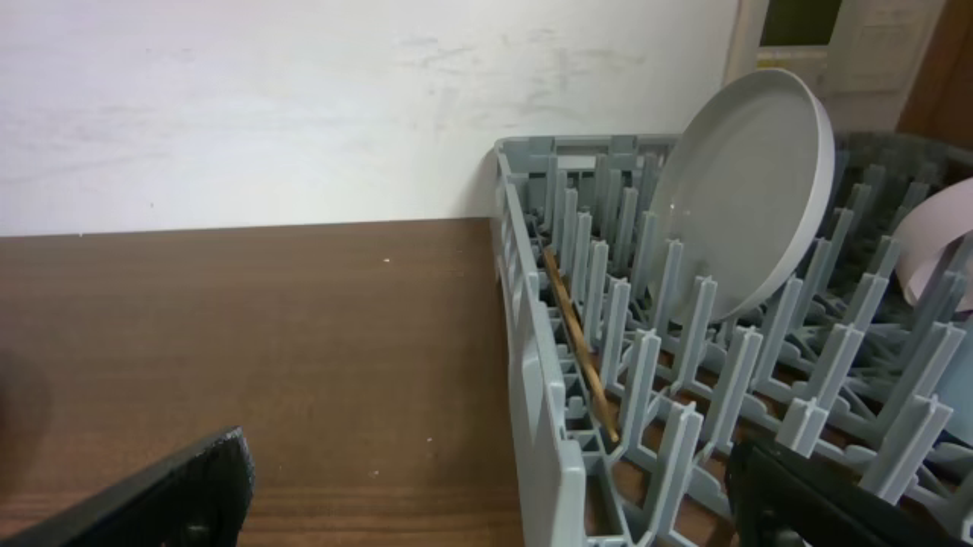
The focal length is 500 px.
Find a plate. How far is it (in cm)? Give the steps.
Position in the image: (748, 172)
Edges: (678, 323), (799, 81)
Size in the image = √((799 - 678)² + (323 - 81)²) = 271 px
Real size ≈ 17.8 cm
Depth = focal length · real size / size in the image = 500 · 17.8 / 271 = 32.8 cm
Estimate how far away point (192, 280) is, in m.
0.498
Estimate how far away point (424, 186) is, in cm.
60.0
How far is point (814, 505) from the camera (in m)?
0.069
